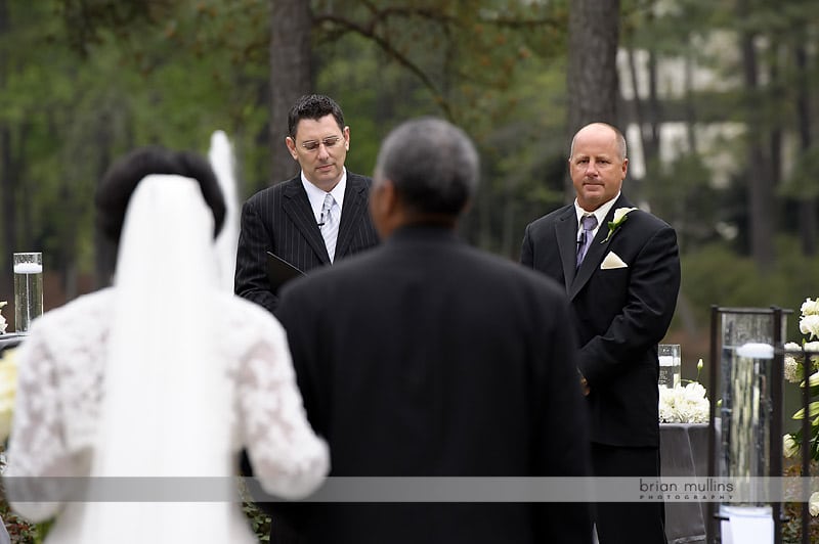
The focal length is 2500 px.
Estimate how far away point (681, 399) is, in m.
14.078
